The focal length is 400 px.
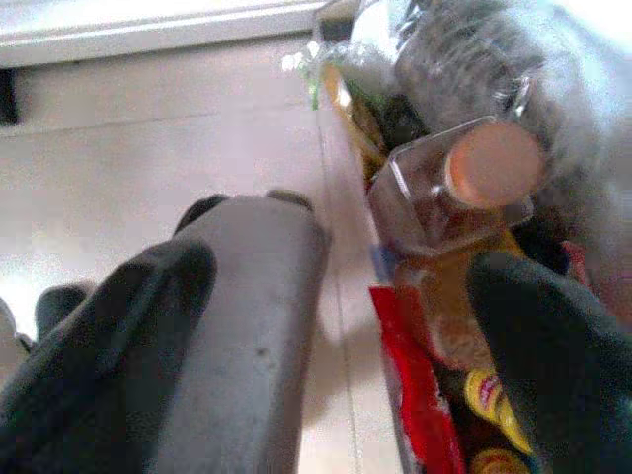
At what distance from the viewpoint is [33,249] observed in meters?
0.556

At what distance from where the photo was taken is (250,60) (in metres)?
0.557

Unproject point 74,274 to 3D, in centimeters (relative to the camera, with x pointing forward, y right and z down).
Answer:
(55.2, -33.6, 5.8)

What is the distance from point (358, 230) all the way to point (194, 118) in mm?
278

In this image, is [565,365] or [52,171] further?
[52,171]

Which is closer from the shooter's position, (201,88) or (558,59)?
(558,59)

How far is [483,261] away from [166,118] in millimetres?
553

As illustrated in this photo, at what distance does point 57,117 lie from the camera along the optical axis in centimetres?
56.2

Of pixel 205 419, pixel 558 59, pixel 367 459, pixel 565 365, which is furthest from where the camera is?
pixel 367 459

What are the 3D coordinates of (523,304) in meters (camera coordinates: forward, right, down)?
(0.079, 0.041, 0.014)

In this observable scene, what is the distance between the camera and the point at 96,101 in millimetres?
561

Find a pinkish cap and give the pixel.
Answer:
[493,163]

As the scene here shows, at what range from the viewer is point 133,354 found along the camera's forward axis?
2.42 inches

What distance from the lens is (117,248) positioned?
551 mm

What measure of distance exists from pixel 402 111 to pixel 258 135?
0.993ft

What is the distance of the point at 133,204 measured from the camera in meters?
0.555

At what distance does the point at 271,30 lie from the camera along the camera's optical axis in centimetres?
55.1
